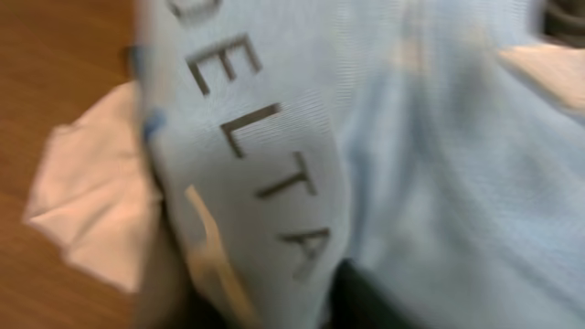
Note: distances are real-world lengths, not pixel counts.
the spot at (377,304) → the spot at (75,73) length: 28.0 centimeters
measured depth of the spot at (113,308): 17.0 centimeters
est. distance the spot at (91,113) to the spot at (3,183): 7.2 centimeters
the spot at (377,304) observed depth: 6.3 centimeters
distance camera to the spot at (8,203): 19.4 centimeters
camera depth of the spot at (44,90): 23.0 centimeters
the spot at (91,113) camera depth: 21.7 centimeters
